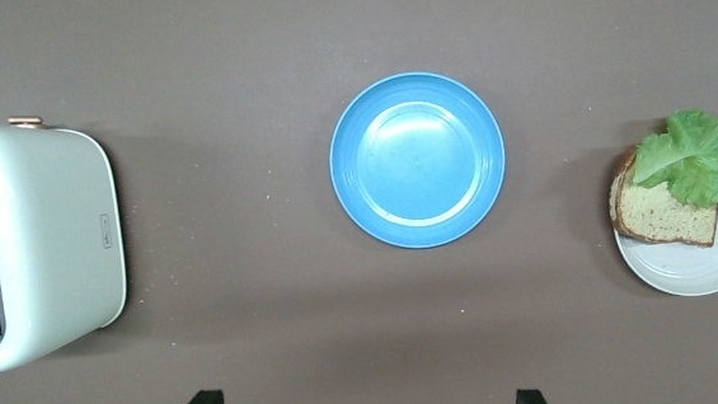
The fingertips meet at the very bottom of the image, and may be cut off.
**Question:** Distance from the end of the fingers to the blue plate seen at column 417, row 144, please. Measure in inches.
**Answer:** About 17.2 in.

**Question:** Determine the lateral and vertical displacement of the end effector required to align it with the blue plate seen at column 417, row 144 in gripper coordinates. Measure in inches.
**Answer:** It's 1.0 in to the right and 4.2 in up in the gripper's frame.

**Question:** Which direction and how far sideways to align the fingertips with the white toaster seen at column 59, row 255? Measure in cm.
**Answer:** Looks like 31.3 cm to the left.

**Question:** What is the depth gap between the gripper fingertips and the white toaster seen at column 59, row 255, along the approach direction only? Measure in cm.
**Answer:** Roughly 29.4 cm.

